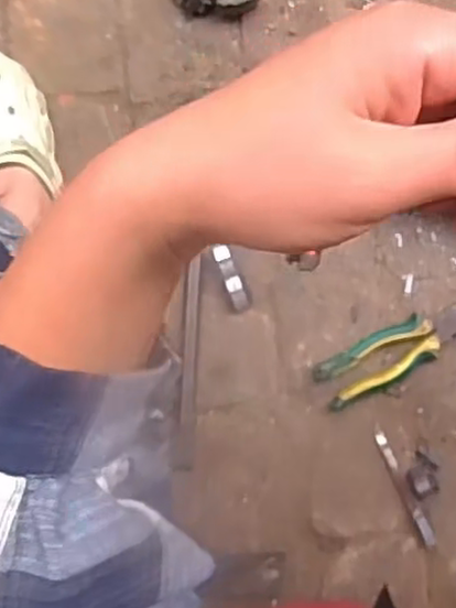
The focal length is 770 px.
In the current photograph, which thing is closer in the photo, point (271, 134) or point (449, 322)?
point (271, 134)

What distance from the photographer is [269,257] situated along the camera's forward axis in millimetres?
778

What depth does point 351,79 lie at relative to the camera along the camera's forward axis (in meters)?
0.198

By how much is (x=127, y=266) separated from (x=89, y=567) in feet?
0.342

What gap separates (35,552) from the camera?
0.836 ft

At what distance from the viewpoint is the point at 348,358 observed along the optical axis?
0.766 meters

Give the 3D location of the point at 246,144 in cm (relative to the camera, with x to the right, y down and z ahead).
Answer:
(0.5, -4.3, 20.7)

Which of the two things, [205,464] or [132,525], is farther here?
[205,464]

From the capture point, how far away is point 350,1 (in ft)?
2.618

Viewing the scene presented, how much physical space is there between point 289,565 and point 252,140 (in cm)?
65.2

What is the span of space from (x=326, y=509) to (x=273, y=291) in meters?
0.227

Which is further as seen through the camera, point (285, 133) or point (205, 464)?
point (205, 464)

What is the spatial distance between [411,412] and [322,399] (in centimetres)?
9.4

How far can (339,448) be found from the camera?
2.567 ft

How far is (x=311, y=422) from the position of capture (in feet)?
2.580

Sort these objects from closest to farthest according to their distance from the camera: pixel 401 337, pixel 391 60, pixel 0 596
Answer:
pixel 391 60 < pixel 0 596 < pixel 401 337

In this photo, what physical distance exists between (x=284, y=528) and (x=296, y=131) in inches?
25.33

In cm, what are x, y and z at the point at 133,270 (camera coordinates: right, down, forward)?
(-2.8, -1.0, 23.3)

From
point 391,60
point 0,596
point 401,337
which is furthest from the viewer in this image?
point 401,337

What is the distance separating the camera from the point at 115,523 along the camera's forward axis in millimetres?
267

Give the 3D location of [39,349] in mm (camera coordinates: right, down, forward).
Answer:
(-57, 14, 238)

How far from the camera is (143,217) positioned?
0.220 meters

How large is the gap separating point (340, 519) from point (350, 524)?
0.011 metres
